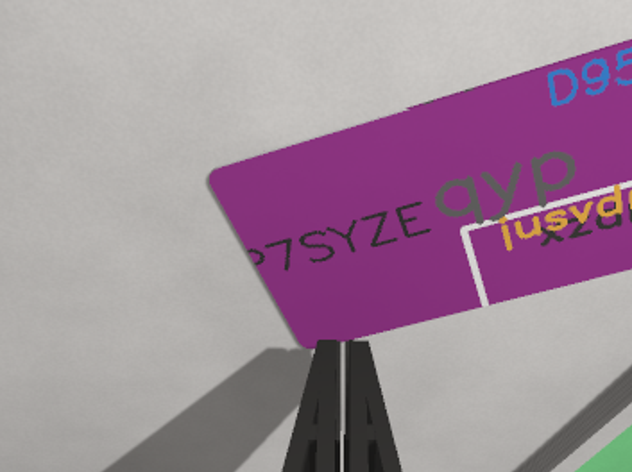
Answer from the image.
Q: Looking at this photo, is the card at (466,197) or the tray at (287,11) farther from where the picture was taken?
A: The card
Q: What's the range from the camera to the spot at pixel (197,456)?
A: Approx. 18.7 cm
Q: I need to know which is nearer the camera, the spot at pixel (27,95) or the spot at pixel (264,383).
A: The spot at pixel (27,95)
